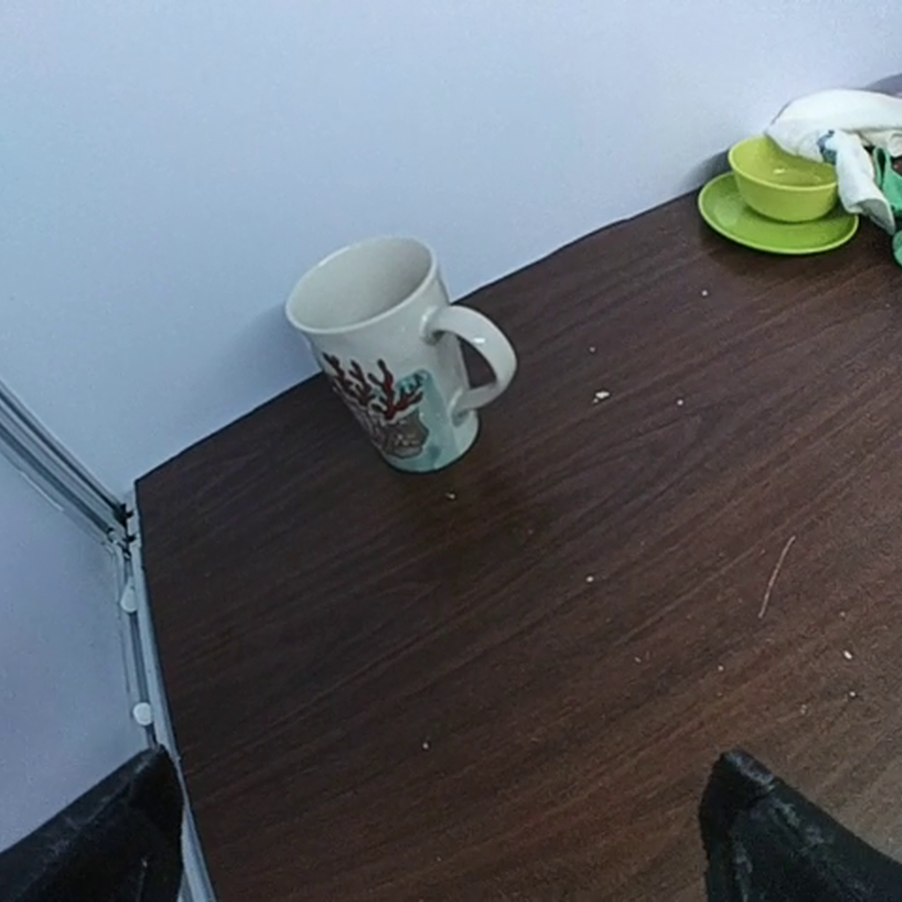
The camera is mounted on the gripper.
1. How much space is there between your fingertips and the patterned mug?
26.6cm
